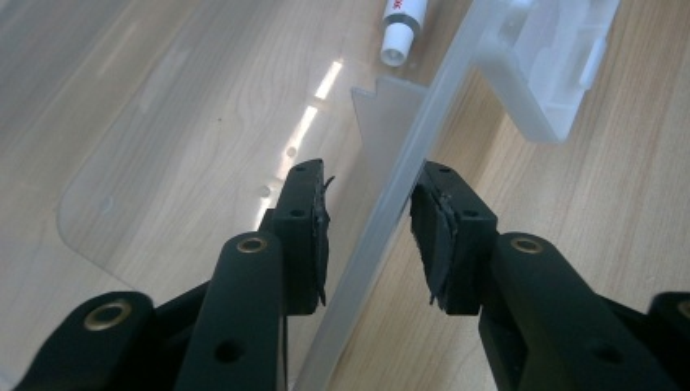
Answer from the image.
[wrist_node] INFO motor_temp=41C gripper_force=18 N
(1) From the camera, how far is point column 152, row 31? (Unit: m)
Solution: 0.224
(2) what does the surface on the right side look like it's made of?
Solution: Wood or wood-look laminate
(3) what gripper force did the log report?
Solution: 18 N
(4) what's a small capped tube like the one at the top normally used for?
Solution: It's normally used to hold and squeeze out a paste, cream or glue.
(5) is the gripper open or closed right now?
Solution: Open
